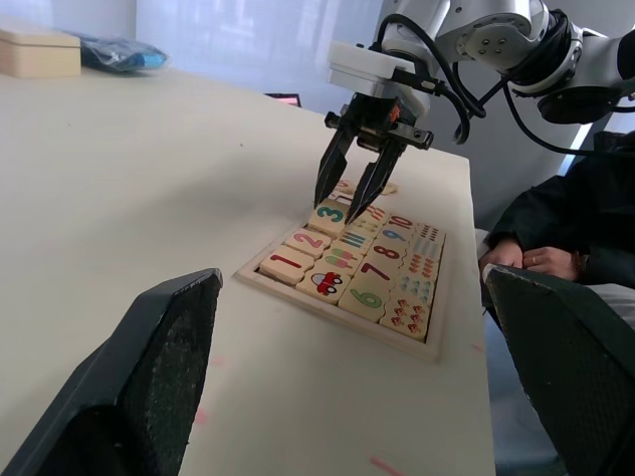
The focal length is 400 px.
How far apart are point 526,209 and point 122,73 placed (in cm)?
97.6

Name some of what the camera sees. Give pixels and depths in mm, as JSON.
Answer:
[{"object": "person", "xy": [559, 250], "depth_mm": 904}]

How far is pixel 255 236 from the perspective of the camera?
0.968ft

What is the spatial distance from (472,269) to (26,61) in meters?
0.617

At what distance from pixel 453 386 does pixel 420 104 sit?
0.224 meters

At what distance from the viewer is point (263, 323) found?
21.4cm

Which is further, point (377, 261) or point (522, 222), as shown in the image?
point (522, 222)

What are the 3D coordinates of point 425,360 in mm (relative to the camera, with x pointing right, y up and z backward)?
(61, -68, -220)

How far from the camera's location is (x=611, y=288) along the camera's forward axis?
773 millimetres

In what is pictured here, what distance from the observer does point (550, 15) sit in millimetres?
333

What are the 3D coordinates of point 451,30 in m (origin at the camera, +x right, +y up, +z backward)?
(0.107, 0.165, -0.310)

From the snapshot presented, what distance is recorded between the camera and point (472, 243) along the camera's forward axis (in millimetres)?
389

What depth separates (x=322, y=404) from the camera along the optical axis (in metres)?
0.176

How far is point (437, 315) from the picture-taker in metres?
0.258

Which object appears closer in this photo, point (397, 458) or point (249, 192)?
point (397, 458)

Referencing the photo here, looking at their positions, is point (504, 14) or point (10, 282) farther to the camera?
point (504, 14)

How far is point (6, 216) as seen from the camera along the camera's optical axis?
24.0 centimetres

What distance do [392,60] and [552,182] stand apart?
0.957 metres
